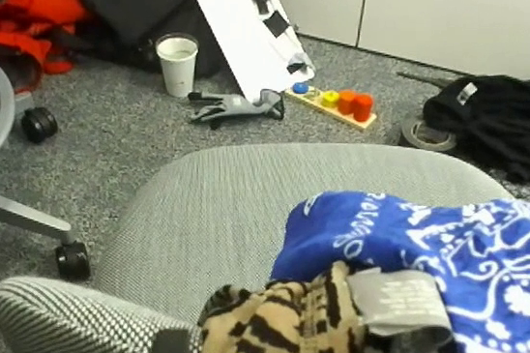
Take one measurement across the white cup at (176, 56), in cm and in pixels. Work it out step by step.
Physical size: about 14.4 cm
Edges: (176, 34), (176, 96)
Apparent size = 96 - 34 = 62 px
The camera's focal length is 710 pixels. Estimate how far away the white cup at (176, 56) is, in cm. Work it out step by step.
Depth = focal length * physical size / apparent size = 710 * 14.4 / 62 = 164.9 cm
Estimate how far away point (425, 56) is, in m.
1.709
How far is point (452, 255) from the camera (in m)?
0.229
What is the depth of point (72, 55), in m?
1.728
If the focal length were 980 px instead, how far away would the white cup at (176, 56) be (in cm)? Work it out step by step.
Depth = focal length * physical size / apparent size = 980 * 14.4 / 62 = 227.6 cm
